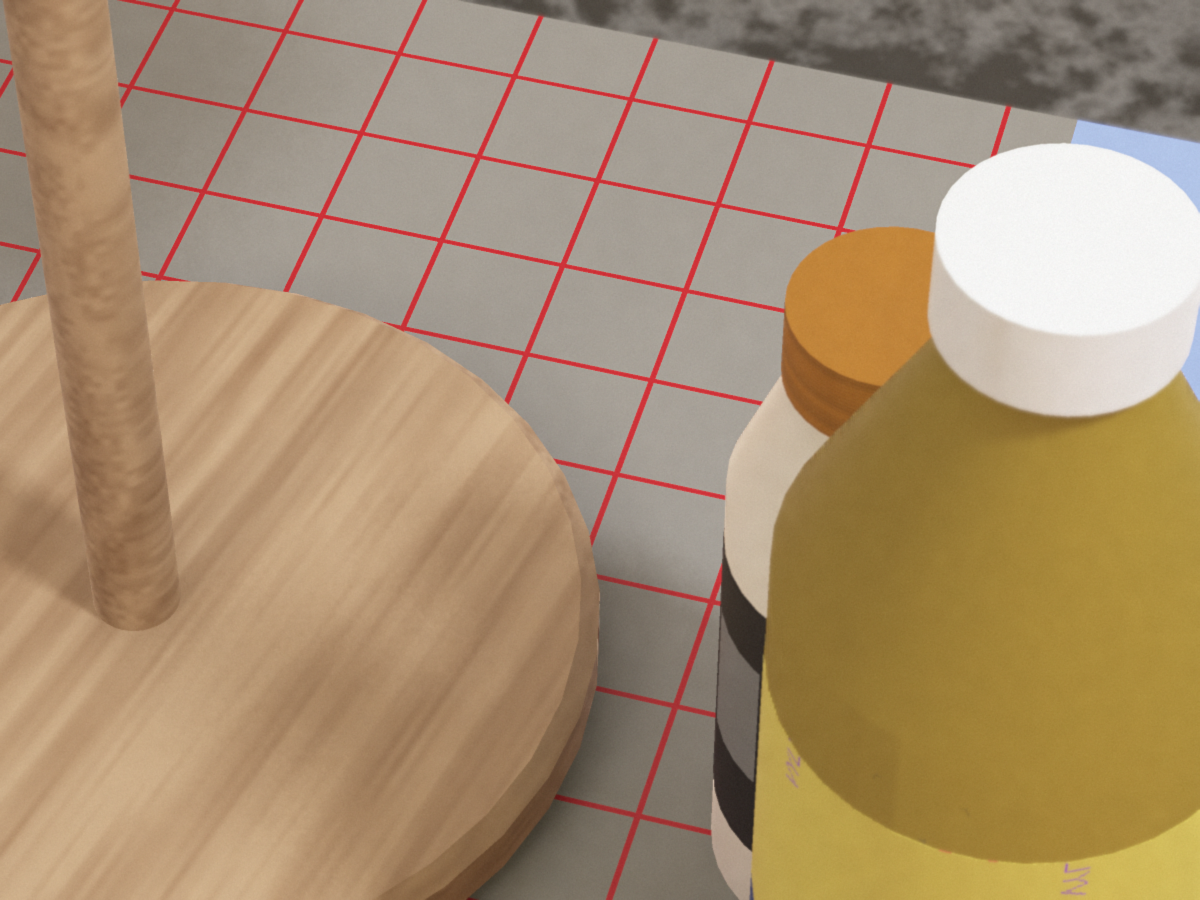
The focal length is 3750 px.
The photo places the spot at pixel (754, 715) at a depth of 54.4 cm.
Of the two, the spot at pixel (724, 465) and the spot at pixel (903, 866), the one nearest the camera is the spot at pixel (903, 866).
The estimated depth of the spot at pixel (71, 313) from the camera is 54.4 cm.
